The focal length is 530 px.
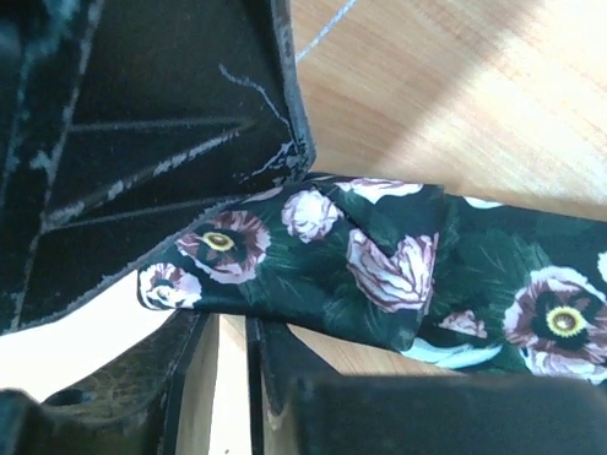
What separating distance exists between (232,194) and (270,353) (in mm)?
30

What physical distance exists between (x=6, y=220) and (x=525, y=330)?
0.352ft

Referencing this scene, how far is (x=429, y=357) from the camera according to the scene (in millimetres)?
132

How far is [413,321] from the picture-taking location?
0.359 ft

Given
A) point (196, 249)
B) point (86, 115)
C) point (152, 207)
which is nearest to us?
point (86, 115)

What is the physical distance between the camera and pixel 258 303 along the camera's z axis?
0.114m

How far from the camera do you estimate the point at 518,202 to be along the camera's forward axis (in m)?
0.126

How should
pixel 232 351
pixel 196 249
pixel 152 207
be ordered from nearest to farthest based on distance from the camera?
pixel 152 207 < pixel 196 249 < pixel 232 351

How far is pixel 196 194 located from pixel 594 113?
8.7cm

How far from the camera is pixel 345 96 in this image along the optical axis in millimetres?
132

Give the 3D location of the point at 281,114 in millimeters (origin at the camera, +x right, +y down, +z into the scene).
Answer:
(-4, -20, 93)

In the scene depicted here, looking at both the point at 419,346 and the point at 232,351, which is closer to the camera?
the point at 419,346

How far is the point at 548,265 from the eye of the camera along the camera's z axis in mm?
115

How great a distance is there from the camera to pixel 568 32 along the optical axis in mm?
116

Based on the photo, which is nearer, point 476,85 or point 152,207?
point 152,207

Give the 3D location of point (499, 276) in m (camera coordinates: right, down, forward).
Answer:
(0.042, 0.011, 0.119)

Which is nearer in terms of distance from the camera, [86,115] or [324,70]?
[86,115]

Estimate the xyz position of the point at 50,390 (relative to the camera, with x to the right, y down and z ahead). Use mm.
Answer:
(-92, 59, 182)

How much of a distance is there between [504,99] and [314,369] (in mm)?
76

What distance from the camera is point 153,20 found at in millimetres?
57

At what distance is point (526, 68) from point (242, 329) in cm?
9.9

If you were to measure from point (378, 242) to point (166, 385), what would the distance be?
5.1cm

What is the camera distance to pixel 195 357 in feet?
0.329
